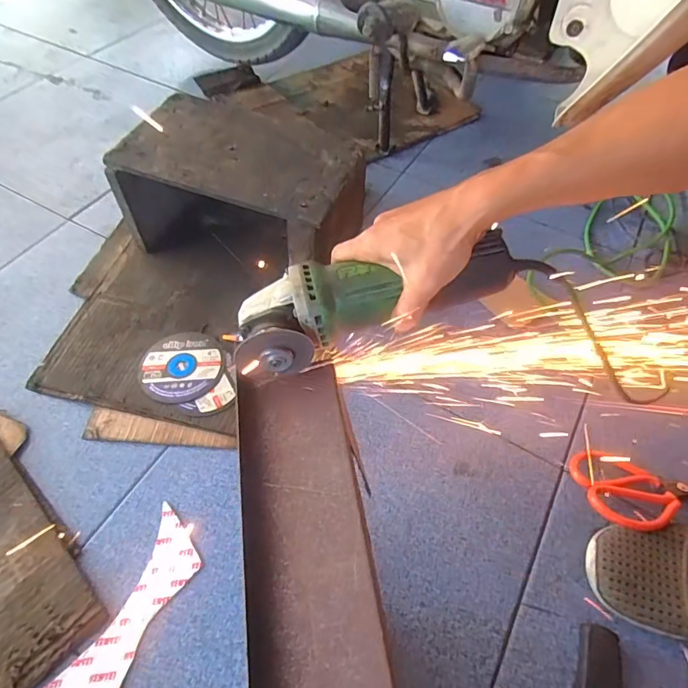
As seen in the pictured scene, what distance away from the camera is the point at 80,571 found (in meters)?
0.452

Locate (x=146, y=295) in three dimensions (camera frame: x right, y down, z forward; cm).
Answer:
(-27.7, -6.9, 65.6)

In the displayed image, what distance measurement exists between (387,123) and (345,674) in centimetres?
83.7

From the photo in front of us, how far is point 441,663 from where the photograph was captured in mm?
423

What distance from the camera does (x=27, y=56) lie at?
1.083 meters

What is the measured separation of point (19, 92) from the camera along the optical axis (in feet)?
3.234

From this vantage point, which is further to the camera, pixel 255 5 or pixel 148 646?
pixel 255 5

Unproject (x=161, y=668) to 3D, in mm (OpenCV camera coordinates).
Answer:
(-163, 289, 416)

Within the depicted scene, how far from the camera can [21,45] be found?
3.695 feet

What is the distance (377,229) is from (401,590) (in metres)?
0.344

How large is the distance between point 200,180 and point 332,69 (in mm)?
667

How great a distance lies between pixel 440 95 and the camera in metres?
0.995

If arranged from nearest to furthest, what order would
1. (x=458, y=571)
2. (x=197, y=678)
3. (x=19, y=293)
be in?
(x=197, y=678) < (x=458, y=571) < (x=19, y=293)

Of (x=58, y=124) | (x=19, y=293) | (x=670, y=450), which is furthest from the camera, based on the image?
(x=58, y=124)

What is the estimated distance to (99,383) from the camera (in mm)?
571

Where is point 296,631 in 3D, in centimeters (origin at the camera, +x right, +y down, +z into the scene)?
(-3.1, 18.6, 30.2)

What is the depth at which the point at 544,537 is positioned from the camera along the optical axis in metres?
0.489

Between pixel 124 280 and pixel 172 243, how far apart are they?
9.6 cm

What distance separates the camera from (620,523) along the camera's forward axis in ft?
1.500

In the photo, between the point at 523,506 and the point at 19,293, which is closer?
the point at 523,506

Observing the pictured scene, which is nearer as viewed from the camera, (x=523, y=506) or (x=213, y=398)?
(x=523, y=506)

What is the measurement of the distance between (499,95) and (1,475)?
3.449 ft

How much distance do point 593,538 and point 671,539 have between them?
7.0 cm
